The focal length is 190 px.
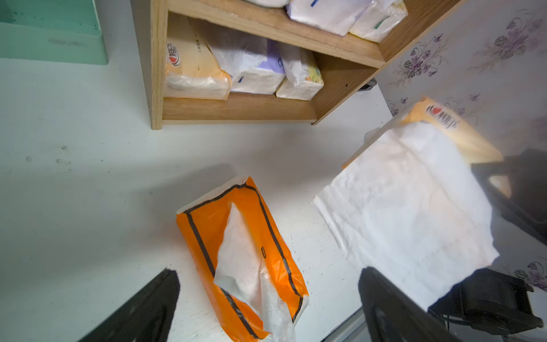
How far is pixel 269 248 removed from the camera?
0.703 feet

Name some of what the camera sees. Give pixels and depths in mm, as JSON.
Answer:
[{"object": "bottom-tier packs", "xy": [242, 70], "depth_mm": 278}]

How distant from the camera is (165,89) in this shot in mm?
247

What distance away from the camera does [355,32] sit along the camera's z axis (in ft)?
0.85

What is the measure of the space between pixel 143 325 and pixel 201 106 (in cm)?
26.7

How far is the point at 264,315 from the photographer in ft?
0.54

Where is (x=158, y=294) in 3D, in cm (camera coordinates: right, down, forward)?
(-4.6, 4.8, 7.9)

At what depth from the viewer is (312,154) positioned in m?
0.41

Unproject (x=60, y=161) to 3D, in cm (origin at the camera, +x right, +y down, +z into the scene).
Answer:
(-22.7, -0.7, 20.6)

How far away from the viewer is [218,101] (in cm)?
30.7

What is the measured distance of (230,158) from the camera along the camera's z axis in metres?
0.31

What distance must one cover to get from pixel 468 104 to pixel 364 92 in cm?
29.9

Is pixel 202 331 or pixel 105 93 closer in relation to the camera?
pixel 202 331

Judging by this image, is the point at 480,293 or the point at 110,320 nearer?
the point at 110,320

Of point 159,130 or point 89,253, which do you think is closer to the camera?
point 89,253

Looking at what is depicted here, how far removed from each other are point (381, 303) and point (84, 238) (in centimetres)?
26.4

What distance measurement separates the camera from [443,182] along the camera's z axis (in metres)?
0.14

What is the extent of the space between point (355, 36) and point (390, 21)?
45mm
